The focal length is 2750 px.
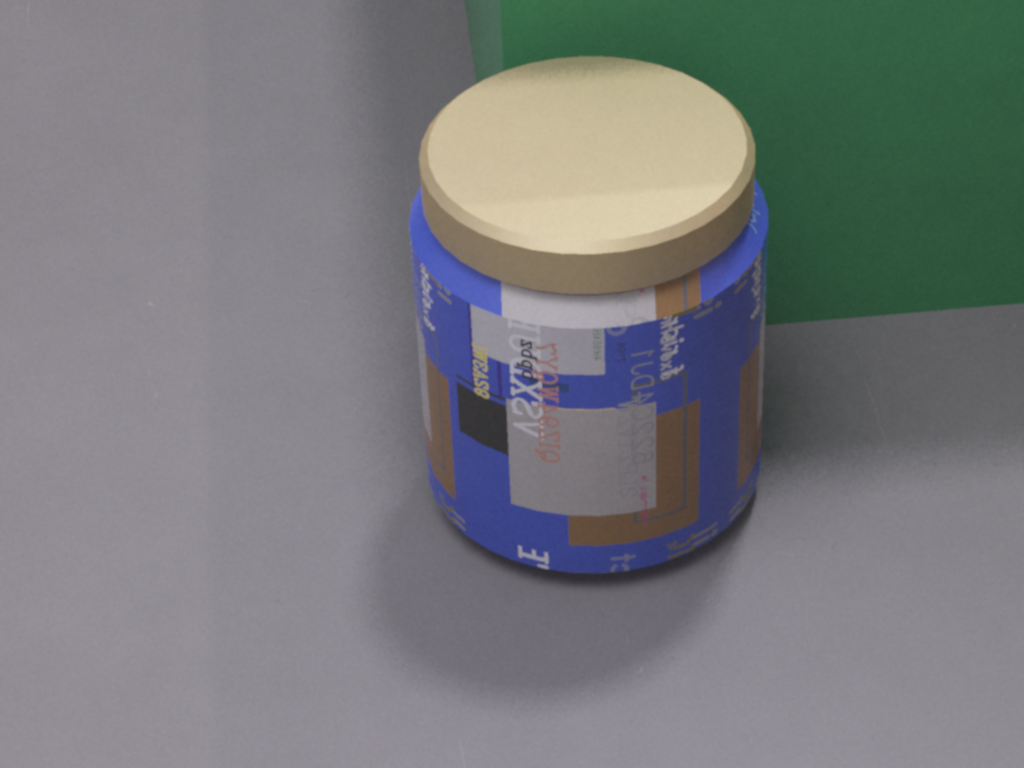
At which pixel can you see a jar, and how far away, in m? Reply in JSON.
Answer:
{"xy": [590, 313], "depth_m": 0.601}

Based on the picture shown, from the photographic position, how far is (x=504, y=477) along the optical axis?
2.089 ft

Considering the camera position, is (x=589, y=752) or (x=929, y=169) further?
(x=929, y=169)

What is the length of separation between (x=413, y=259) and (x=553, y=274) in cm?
4.6

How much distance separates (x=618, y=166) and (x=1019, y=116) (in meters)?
0.13

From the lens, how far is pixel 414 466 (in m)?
0.69

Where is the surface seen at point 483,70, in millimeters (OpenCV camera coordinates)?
(-8, -87, 767)

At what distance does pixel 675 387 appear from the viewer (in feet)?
2.03

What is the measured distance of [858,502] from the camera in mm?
673

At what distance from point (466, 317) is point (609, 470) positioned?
0.05 metres

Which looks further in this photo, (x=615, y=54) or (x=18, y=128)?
(x=18, y=128)

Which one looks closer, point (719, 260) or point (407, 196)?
point (719, 260)

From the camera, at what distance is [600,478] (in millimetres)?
629

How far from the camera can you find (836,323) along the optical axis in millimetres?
726

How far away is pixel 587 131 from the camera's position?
2.045 ft

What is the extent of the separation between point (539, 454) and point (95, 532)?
0.12 metres

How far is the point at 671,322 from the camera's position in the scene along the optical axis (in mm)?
605

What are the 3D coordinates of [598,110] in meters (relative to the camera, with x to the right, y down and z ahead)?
(0.020, -0.063, 0.630)
